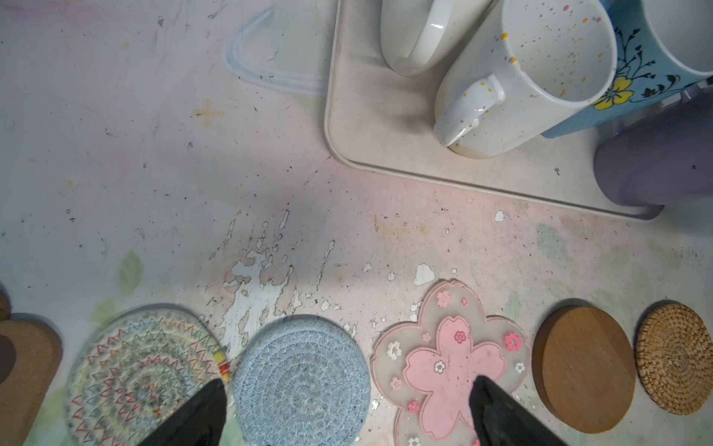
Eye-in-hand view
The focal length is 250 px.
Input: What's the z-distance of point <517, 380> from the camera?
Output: About 23.9 cm from the camera.
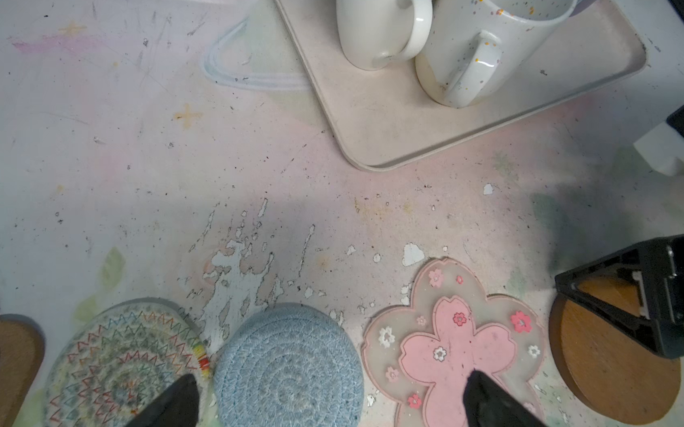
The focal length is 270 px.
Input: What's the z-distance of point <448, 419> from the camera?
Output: About 20.8 cm from the camera.
